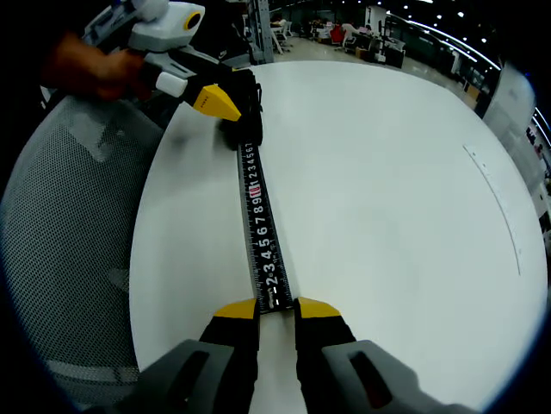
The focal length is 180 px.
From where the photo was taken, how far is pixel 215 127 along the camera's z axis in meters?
0.246

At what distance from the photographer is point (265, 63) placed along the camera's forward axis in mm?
753

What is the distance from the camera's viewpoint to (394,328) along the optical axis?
106mm

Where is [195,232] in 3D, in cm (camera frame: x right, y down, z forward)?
(-8.1, 1.8, 16.2)

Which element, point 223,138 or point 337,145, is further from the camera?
point 223,138

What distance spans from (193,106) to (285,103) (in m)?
0.173

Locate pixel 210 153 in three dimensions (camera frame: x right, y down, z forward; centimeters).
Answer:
(-8.8, -7.8, 21.6)

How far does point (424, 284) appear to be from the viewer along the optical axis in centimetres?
11.9

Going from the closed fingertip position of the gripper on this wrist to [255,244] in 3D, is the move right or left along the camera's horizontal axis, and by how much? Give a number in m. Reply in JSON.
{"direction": "left", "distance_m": 0.022}

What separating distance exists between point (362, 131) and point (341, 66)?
1.230 ft

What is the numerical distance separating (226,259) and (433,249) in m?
0.202

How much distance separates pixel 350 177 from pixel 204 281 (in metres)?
0.175

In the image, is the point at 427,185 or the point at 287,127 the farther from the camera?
the point at 287,127

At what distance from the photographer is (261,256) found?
0.132 m

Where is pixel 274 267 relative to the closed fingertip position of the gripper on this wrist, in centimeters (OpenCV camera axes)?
(-0.7, -2.3, 0.1)

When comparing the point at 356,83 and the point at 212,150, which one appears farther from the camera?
the point at 356,83

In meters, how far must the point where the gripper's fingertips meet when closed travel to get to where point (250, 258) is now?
0.038

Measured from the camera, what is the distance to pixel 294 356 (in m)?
0.105

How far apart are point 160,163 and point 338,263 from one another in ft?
0.866

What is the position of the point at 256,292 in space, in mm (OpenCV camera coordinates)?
(-15, 56, 121)

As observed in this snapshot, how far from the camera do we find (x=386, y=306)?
0.382 ft

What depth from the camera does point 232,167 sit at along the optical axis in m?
0.198

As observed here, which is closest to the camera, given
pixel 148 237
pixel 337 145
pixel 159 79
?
pixel 159 79

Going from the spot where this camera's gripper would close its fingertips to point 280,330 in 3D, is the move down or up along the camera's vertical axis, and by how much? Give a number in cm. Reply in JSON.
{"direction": "down", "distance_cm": 2.6}

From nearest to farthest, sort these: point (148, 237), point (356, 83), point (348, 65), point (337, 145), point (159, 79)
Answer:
1. point (159, 79)
2. point (148, 237)
3. point (337, 145)
4. point (356, 83)
5. point (348, 65)

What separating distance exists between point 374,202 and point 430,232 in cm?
7.5

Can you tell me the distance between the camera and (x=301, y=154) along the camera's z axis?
0.655 feet
